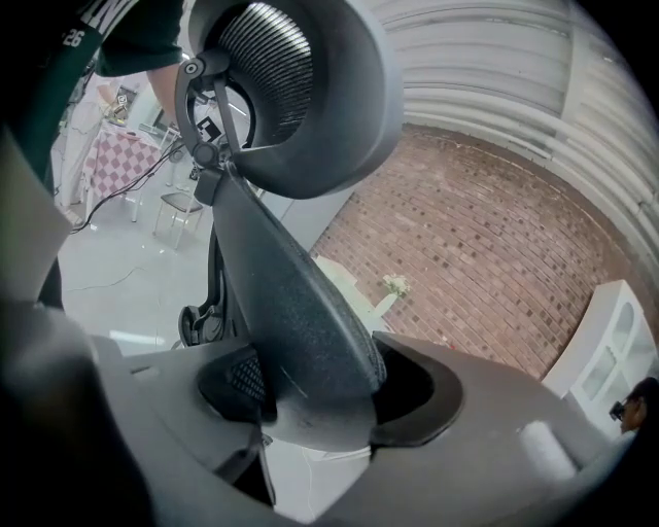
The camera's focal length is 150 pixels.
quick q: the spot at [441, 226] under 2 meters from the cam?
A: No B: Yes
B: Yes
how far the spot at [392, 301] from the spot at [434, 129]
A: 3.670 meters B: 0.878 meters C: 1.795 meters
C: 1.795 meters
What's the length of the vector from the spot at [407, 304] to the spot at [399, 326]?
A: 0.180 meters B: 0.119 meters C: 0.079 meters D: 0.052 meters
A: 0.180 meters
